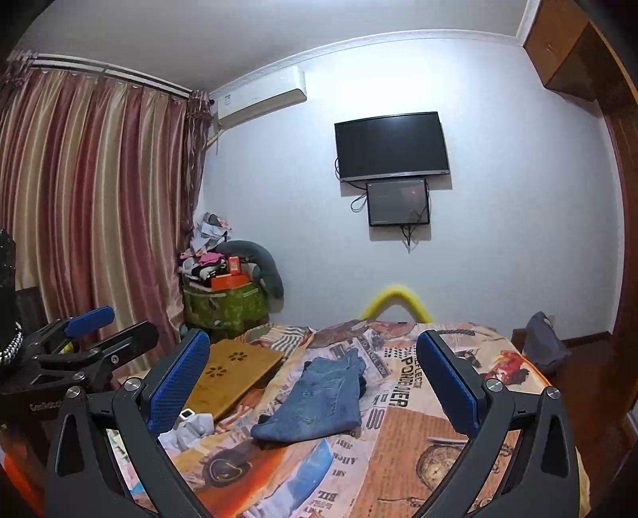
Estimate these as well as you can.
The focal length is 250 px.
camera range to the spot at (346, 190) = 164 cm
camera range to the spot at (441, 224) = 143 cm
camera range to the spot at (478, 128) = 120 cm
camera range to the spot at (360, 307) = 173 cm
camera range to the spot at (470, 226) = 135 cm
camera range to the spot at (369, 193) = 151 cm
